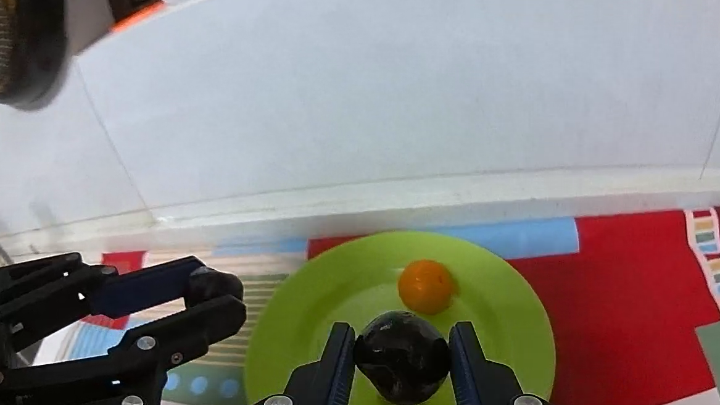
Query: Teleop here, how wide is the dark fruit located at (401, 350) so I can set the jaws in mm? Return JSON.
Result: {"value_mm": 26}
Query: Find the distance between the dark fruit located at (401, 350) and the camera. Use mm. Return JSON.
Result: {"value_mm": 110}
